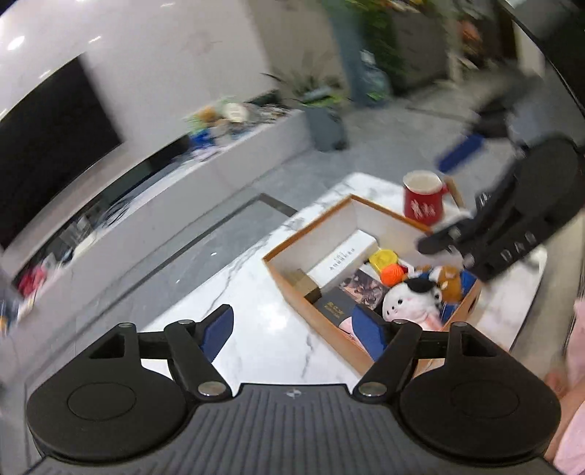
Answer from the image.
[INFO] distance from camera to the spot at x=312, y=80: 1.75 meters
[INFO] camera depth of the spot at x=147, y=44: 1.13 meters
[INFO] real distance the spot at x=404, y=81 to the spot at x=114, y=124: 2.41 meters
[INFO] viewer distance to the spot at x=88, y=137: 1.14 meters
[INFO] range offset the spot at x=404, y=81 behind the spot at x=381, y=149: 0.43 meters
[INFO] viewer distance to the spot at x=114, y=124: 1.22 meters
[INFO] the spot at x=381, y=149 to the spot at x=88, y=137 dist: 1.83 meters
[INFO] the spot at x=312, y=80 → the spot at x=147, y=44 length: 1.20 meters
